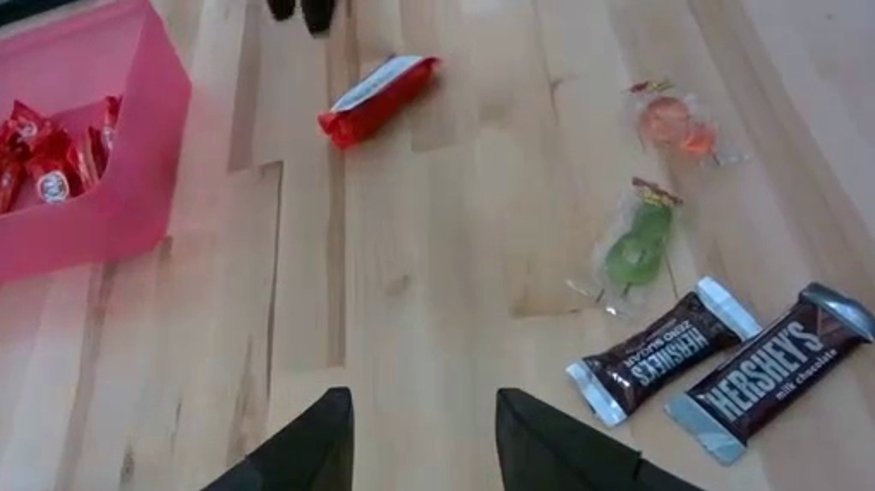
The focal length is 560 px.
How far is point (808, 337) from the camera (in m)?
0.230
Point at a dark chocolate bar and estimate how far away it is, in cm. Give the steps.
Pixel: (742, 395)
Opposite edges: (696, 437), (853, 301)
Apparent size = √((853 − 696)² + (437 − 301)²) = 208 px
Actual size ≈ 8.7 cm
Distance from the camera = focal length × actual size / apparent size = 560 × 8.7 / 208 = 23.4 cm
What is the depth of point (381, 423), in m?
0.275
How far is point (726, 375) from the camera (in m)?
0.233
